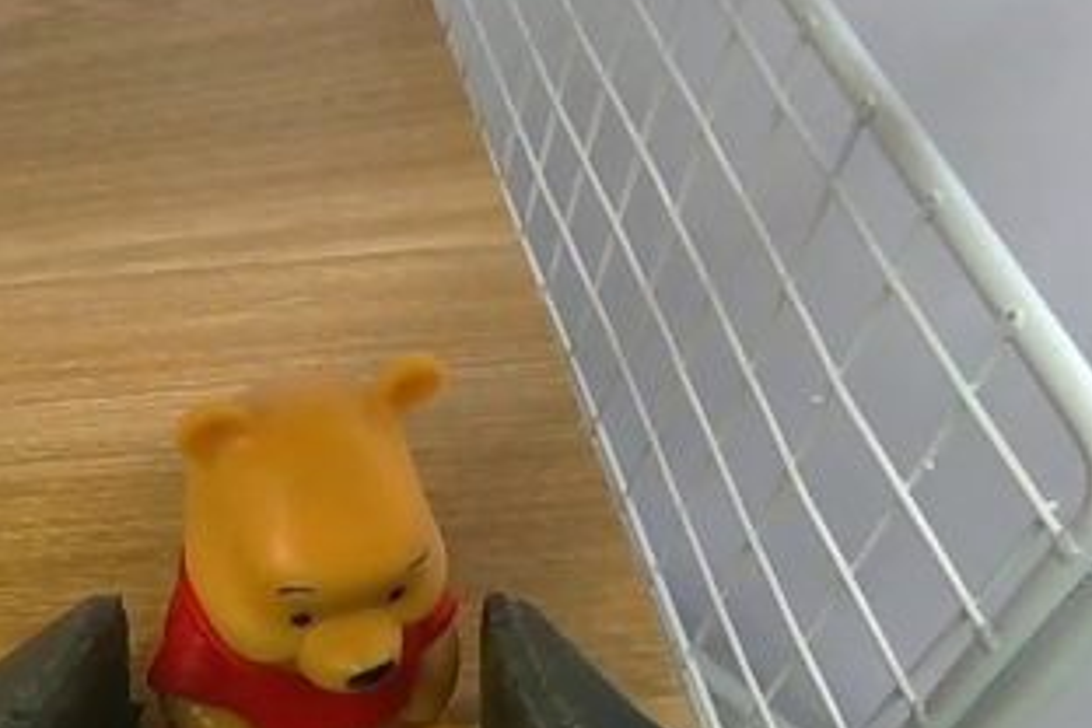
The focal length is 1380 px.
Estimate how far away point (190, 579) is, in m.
0.131
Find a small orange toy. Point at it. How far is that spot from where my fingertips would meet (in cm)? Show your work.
Where the fingertips would meet: pixel (300, 633), depth ≈ 14.9 cm
Small orange toy: pixel (309, 652), depth ≈ 12.1 cm
Forward = object depth - fingertip depth = 12.1 - 14.9 = -2.8 cm
Right of the fingertips ≈ 0.2 cm
Down from the fingertips ≈ -0.2 cm
Distance = √(forward² + right² + down²) = √((-2.8)² + 0.2² + (-0.2)²) = 2.8 cm
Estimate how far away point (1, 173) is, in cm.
20.8
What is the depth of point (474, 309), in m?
0.196
